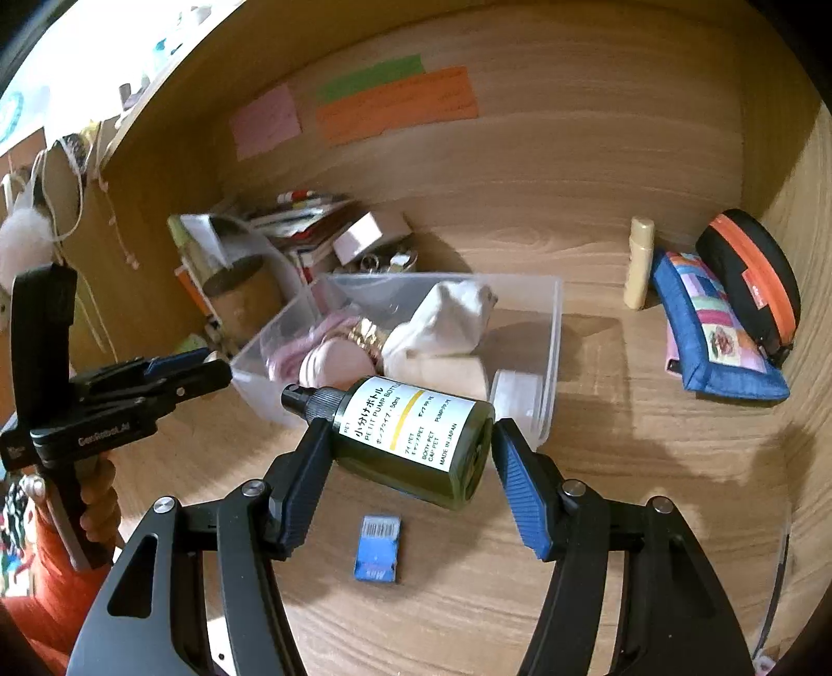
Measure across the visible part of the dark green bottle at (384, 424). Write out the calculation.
True size ≈ 3.8 cm
Endpoints: (372, 480), (395, 381)
Size in pixels = √((395 − 372)² + (480 − 381)²) = 102 px
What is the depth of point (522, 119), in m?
0.264
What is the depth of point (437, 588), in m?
0.154
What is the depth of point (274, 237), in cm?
34.6
